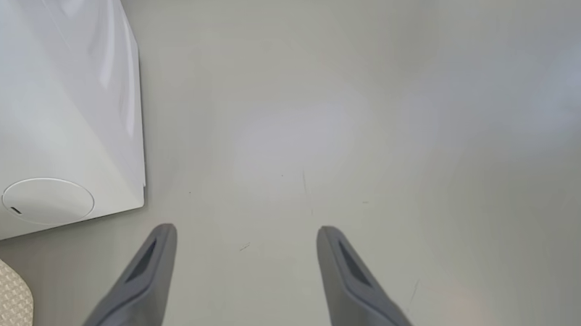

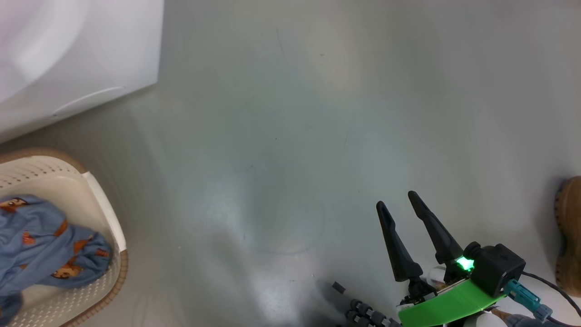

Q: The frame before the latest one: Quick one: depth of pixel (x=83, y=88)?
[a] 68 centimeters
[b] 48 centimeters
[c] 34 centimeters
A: c
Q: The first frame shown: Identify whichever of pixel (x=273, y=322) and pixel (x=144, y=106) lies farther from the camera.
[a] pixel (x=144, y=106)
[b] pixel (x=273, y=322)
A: a
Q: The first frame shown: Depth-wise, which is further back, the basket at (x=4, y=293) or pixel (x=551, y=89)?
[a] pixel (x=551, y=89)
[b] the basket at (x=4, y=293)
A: a
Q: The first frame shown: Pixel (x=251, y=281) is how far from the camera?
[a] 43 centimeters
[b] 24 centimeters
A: a
